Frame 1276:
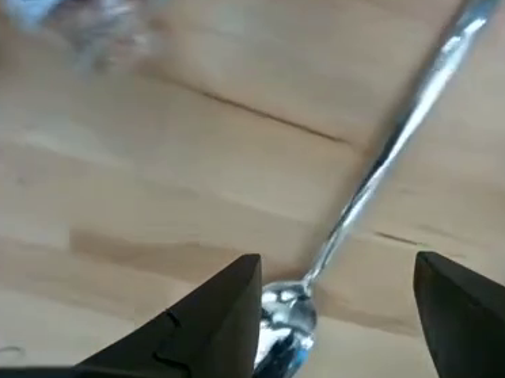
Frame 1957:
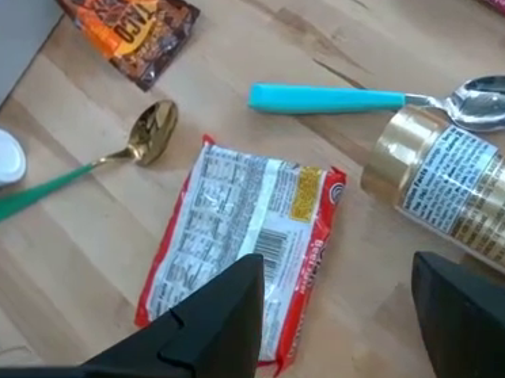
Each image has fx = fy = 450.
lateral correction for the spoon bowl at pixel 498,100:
Right by 0.108 metres.
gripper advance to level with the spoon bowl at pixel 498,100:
0.181 metres.
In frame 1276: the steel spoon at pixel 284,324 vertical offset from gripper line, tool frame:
Down by 0.065 metres.
